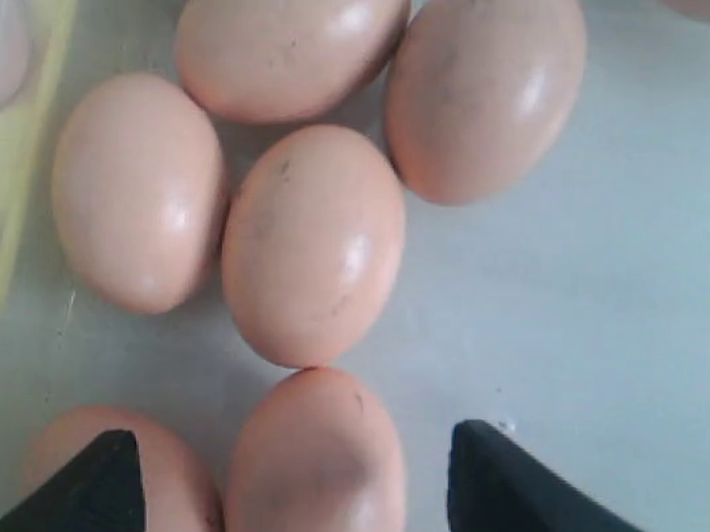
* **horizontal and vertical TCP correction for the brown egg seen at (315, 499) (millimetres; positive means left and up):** [-5, -14]
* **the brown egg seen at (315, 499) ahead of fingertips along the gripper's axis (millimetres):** 10
